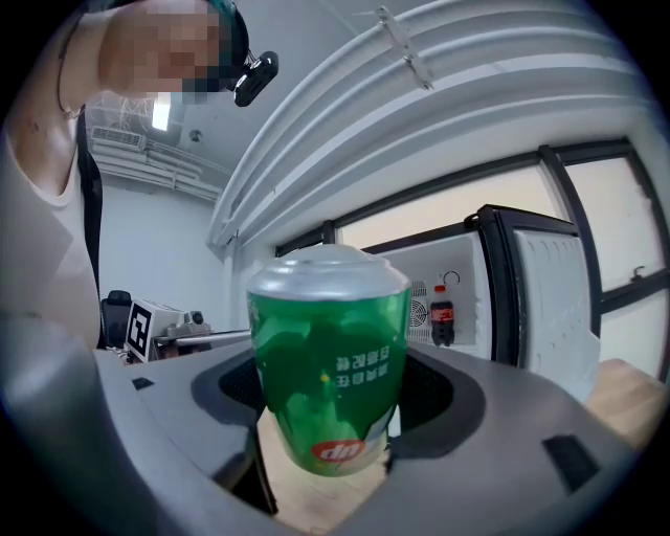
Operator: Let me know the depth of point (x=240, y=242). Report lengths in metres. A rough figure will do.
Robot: 2.2
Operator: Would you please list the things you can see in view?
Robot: A green can, gripper jaws, a dark bottle with a red label, an open fridge-like compartment, a person, a black chair, a black-and-white marker, white pipes and windows.
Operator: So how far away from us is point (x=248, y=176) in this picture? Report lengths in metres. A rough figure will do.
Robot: 1.0
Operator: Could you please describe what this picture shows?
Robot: A gripper holds an upside-down green can in a white room, with an open fridge-like compartment containing a dark bottle with a red label behind it and a person at the upper left.
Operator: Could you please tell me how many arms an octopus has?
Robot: Eight arms.
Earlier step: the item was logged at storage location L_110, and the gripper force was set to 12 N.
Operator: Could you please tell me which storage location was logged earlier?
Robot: Location L_110.
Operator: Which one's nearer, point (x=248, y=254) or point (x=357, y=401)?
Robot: point (x=357, y=401)
